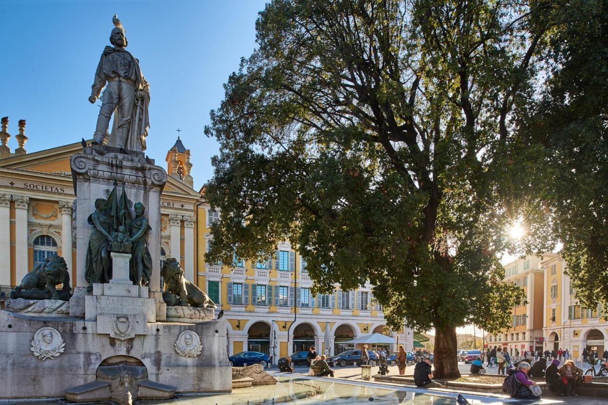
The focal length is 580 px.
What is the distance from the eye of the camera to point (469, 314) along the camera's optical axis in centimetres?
1548

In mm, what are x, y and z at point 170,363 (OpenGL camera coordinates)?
(-2194, -2642, -9562)

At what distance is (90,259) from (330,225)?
6813mm

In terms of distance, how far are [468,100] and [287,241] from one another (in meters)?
31.7

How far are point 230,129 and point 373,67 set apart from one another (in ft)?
16.0

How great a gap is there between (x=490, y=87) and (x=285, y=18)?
6006 millimetres

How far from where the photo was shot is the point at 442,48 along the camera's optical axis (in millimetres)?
15781

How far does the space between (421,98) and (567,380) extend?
8.71 metres

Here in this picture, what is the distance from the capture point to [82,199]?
403 inches

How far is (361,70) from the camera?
17.3 meters

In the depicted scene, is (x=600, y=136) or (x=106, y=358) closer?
(x=106, y=358)

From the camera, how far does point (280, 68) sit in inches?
656

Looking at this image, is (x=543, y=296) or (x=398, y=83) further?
(x=543, y=296)

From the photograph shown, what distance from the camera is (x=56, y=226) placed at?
3881 centimetres

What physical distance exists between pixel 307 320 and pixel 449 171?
34.7 m

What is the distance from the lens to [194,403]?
28.0 feet

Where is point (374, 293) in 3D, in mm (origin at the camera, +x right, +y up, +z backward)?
(2096, -2729, -17438)

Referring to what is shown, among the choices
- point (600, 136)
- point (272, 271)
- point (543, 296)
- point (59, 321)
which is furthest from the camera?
point (543, 296)

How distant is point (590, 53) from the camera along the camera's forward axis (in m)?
14.4

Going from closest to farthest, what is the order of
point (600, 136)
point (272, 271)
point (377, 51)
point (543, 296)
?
point (600, 136)
point (377, 51)
point (272, 271)
point (543, 296)

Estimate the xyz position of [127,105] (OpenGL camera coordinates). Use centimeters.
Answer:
(-342, 188, -1130)

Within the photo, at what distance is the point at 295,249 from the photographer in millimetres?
18516

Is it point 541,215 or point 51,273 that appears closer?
point 51,273
